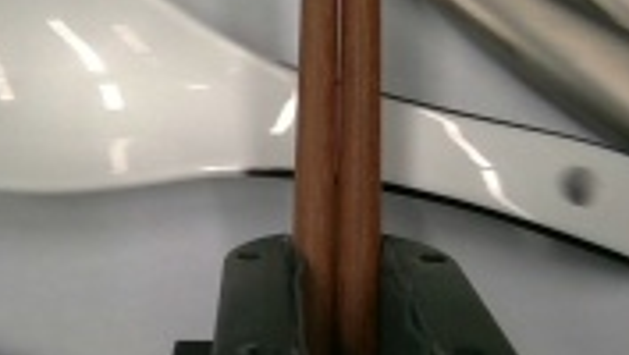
**I want to know how far the white ceramic spoon @ (37, 65) is from the camera. Measure in centimetres. Reply in plain English.**
In camera coordinates, the white ceramic spoon @ (37, 65) has a depth of 11.9 centimeters.

**I want to know how far pixel (445, 94) is from the camera. Measure in centimetres. Reply in plain English.**
In camera coordinates, pixel (445, 94) has a depth of 13.3 centimeters.

**I want to know how far pixel (214, 97) is from the camera. Measure in centimetres. Reply in plain English.**
In camera coordinates, pixel (214, 97) has a depth of 11.9 centimeters.

**I want to know how far pixel (364, 211) is from the camera. Measure in centimetres. Reply in plain English.**
In camera coordinates, pixel (364, 211) has a depth of 9.4 centimeters.

**I want to know how far pixel (371, 317) is from the camera. Measure in centimetres. Reply in plain English.**
In camera coordinates, pixel (371, 317) has a depth of 8.9 centimeters.

**I want to know how far pixel (595, 83) is from the camera. Measure in centimetres. Reply in plain English.**
In camera coordinates, pixel (595, 83) has a depth of 12.9 centimeters.

